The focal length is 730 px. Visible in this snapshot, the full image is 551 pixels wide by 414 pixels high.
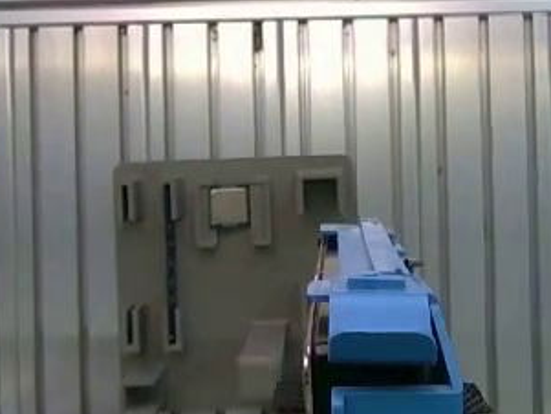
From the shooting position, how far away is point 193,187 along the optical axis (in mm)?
636

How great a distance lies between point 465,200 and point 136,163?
0.953 ft

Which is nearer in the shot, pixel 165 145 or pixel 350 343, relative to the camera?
pixel 350 343

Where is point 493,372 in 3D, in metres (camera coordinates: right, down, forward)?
(0.193, 0.146, 0.644)

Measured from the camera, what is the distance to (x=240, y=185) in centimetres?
63.2

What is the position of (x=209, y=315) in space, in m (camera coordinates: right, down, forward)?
(-0.056, 0.094, 0.648)

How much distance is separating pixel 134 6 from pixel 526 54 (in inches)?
13.81

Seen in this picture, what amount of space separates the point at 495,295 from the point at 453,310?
3.9cm

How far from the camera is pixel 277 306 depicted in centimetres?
64.3

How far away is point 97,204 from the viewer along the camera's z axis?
657 millimetres

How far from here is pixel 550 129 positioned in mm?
624

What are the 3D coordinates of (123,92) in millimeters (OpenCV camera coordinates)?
(-134, -102, 649)

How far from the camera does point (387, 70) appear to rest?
630mm

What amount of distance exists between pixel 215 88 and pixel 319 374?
534mm

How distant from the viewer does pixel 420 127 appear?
2.074ft

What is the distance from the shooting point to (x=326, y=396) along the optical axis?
0.412 ft

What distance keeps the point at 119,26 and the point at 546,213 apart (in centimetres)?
41.4

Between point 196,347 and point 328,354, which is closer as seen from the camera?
point 328,354

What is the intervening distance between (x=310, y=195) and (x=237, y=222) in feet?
0.220

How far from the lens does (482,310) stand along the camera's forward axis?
64.1 centimetres

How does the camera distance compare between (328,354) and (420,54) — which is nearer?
(328,354)
